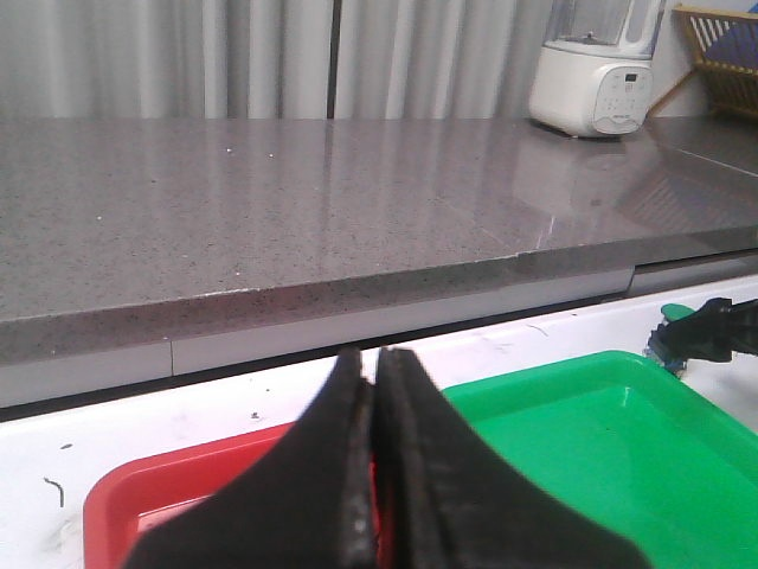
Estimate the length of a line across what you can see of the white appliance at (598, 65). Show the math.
Physical span ≈ 23.9 cm
Edges: (540, 57), (652, 73)
Apparent span = √((652 − 540)² + (73 − 57)²) = 113 px
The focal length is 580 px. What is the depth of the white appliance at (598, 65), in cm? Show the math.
Depth = focal length × physical span / apparent span = 580 × 23.9 / 113 = 122.7 cm
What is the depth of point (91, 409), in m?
0.51
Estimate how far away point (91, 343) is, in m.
0.49
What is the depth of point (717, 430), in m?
0.53
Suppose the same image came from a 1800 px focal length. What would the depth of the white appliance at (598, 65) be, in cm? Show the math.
Depth = focal length × physical span / apparent span = 1800 × 23.9 / 113 = 380.7 cm
